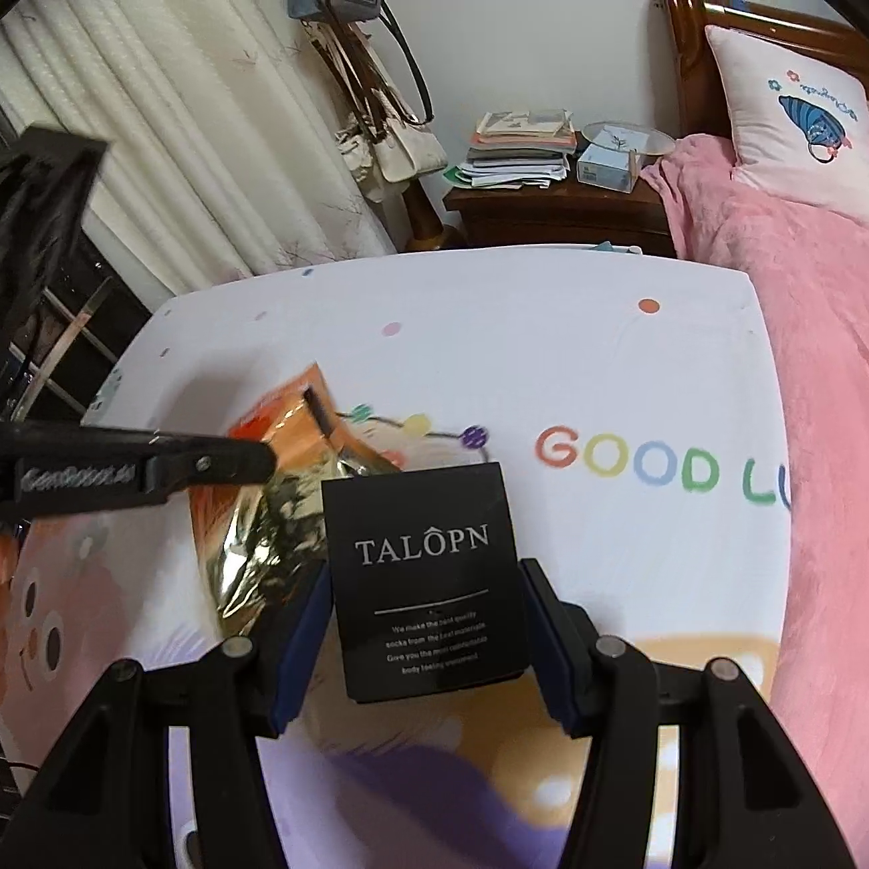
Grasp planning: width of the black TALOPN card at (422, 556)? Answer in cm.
Just about 5.5 cm.

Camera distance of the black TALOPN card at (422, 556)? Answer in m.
Roughly 0.118 m from the viewpoint.

